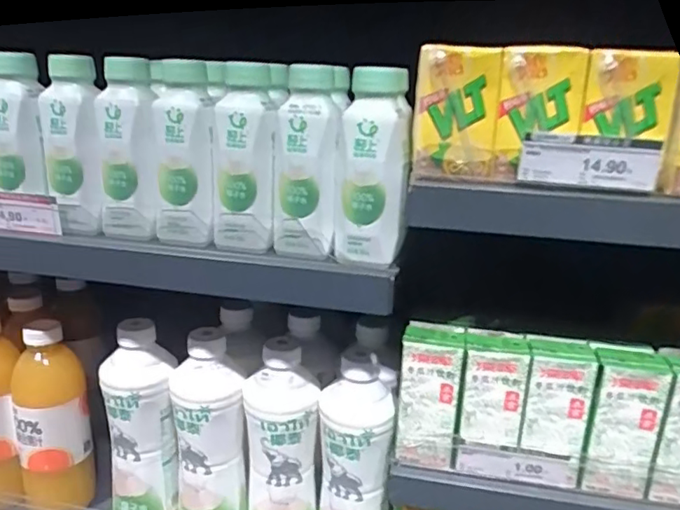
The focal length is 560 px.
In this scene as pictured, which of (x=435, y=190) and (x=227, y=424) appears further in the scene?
(x=227, y=424)

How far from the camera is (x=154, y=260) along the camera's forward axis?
20.46 inches

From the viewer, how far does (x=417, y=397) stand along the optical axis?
537mm

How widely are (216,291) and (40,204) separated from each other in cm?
19.3

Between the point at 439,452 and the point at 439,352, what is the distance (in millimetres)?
103

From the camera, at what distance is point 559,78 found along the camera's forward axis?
0.462 metres

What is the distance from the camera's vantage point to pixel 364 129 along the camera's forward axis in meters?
0.478

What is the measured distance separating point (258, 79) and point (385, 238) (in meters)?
0.232

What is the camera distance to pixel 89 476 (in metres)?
0.692

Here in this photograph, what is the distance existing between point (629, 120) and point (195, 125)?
375mm

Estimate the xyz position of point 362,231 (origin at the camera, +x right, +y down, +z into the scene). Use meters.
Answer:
(0.020, -0.021, 0.494)

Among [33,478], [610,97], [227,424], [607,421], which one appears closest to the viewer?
[610,97]

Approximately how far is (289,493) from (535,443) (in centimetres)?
26.5

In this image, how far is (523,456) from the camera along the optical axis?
0.528 m

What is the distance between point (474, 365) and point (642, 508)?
0.206 metres

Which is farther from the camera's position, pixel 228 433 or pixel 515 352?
pixel 228 433

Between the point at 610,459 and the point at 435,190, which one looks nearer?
the point at 435,190

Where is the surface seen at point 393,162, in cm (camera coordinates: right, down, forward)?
(4.5, -7.8, 47.6)

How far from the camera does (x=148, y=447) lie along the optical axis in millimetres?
628

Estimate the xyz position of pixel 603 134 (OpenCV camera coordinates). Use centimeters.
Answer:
(21.3, -9.7, 45.7)

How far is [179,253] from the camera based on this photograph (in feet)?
1.725

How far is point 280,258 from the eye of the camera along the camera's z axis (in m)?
0.515

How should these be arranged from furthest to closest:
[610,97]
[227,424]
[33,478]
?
[33,478] → [227,424] → [610,97]
